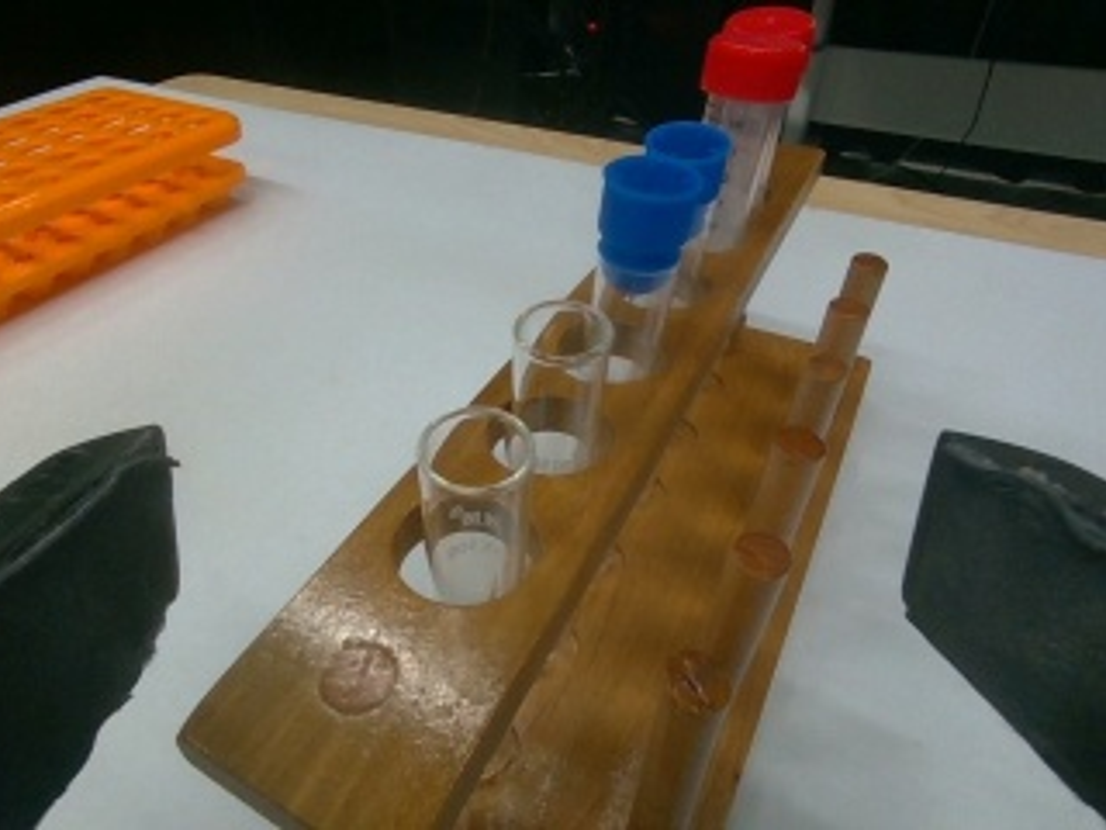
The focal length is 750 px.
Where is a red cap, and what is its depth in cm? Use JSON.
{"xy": [755, 63], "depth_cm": 15.7}
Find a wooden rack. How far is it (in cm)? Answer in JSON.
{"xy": [406, 714], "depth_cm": 9.4}
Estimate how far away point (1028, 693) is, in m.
0.07
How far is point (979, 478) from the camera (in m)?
0.07
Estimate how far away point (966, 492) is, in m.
0.07
